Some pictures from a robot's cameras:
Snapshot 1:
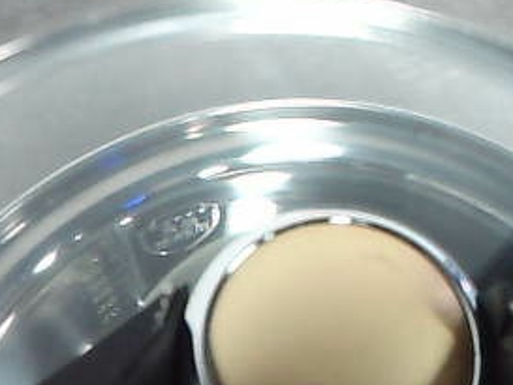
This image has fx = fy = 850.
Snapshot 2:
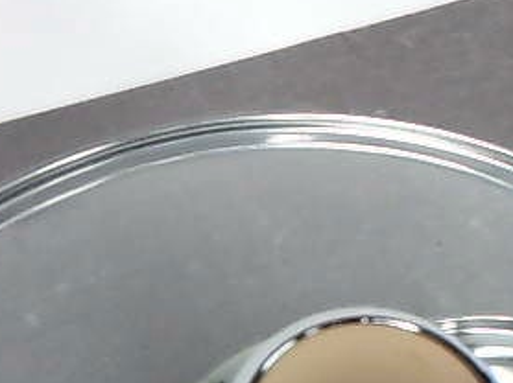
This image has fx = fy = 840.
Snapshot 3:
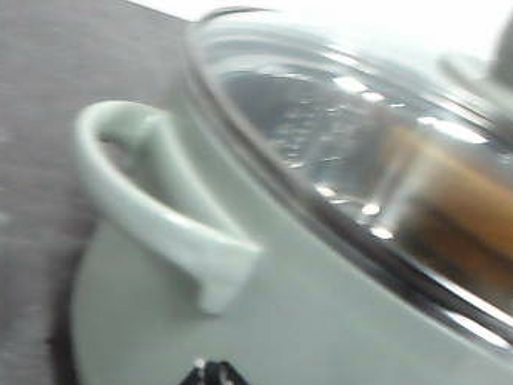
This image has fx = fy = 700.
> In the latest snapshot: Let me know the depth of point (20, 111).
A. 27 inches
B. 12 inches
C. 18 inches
C. 18 inches
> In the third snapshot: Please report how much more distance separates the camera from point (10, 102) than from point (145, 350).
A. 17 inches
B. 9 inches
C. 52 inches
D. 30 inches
B. 9 inches
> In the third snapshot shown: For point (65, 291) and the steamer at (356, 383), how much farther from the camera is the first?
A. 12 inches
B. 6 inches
B. 6 inches
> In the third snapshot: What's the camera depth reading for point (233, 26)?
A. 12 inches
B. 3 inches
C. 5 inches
A. 12 inches
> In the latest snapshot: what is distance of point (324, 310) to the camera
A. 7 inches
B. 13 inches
A. 7 inches
